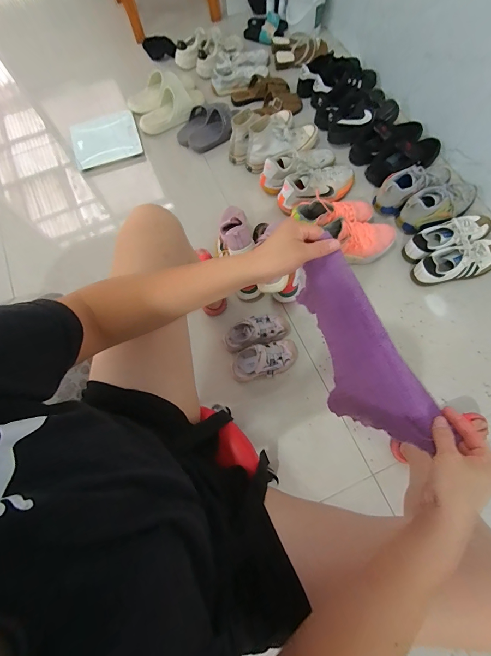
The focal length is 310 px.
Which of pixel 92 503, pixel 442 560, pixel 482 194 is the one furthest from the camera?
pixel 482 194

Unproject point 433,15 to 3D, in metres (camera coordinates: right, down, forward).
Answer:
(0.666, -1.099, 1.084)

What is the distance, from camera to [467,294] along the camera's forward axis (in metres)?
1.00

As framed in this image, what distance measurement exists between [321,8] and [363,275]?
1403mm

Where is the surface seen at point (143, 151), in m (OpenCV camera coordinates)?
(-0.434, -0.758, 1.357)

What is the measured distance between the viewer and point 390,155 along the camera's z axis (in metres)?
1.15

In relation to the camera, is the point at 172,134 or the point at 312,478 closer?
the point at 312,478

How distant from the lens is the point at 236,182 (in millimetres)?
1310

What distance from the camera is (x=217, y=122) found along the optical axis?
4.348 ft

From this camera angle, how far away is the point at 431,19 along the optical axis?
43.14 inches

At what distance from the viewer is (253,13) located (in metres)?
1.64

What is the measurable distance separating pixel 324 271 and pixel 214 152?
114.7cm

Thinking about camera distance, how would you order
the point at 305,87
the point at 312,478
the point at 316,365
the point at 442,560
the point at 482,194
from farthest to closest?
the point at 305,87
the point at 482,194
the point at 316,365
the point at 312,478
the point at 442,560

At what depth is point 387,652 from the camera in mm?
260

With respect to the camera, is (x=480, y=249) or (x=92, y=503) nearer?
(x=92, y=503)

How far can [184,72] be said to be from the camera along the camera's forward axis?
62.16 inches

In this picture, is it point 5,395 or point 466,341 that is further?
point 466,341

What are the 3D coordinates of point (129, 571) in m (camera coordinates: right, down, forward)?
(-0.084, 0.177, 0.224)

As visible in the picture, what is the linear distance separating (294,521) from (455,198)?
1.16 metres

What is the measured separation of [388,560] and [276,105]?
1.57 m

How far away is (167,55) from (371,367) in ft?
6.41

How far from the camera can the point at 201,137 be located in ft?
4.35

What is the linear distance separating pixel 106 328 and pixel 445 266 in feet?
3.49
